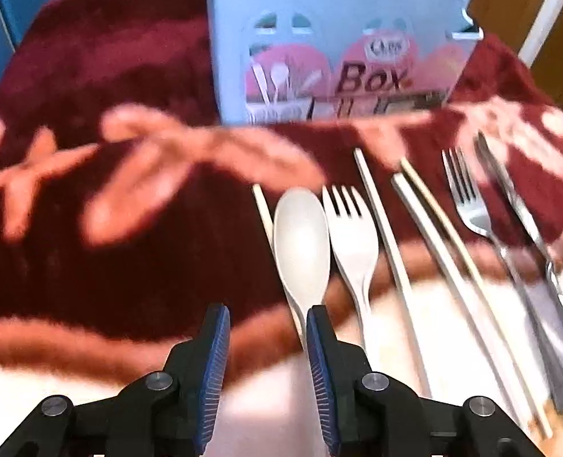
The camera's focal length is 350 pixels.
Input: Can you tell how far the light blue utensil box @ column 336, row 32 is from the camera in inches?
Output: 7 in
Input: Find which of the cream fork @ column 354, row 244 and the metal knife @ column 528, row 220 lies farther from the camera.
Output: the metal knife
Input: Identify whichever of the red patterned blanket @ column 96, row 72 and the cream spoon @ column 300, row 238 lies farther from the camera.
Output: the red patterned blanket
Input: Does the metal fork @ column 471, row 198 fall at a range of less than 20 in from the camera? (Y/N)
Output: Y
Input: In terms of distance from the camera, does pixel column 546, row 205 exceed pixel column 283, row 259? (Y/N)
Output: Y
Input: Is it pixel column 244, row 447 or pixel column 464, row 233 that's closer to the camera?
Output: pixel column 244, row 447
